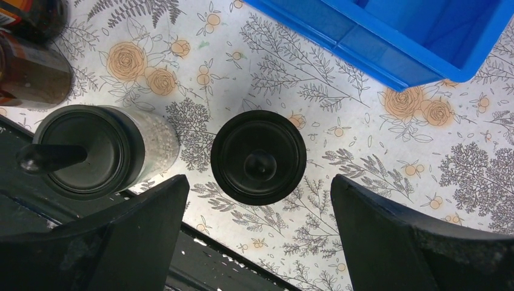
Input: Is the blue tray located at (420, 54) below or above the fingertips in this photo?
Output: In the photo, the blue tray located at (420, 54) is above the fingertips.
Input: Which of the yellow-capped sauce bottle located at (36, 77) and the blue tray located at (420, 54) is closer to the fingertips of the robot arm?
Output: It's the blue tray that's closer.
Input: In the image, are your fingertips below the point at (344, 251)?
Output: No.
